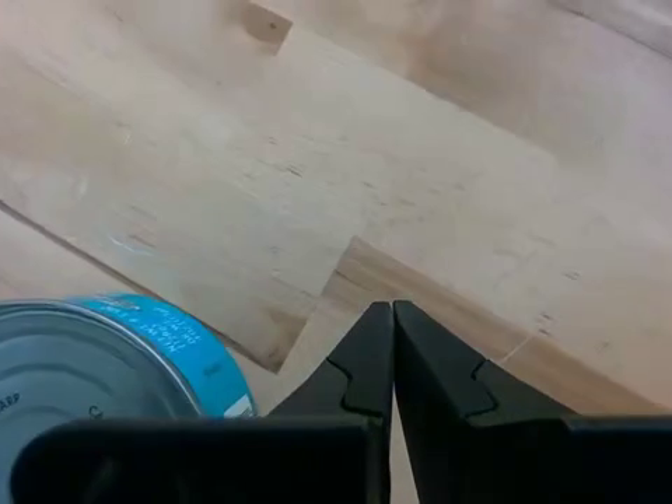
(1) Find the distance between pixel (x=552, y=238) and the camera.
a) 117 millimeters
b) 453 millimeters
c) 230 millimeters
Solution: a
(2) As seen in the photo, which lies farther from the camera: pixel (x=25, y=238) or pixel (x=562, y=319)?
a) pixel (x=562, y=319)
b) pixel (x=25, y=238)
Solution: b
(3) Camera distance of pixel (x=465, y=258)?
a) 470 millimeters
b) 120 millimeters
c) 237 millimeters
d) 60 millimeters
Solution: b
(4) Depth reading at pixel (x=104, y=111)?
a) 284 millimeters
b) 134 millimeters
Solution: b
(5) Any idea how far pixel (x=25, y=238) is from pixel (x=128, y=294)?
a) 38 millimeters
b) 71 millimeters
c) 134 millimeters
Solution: a
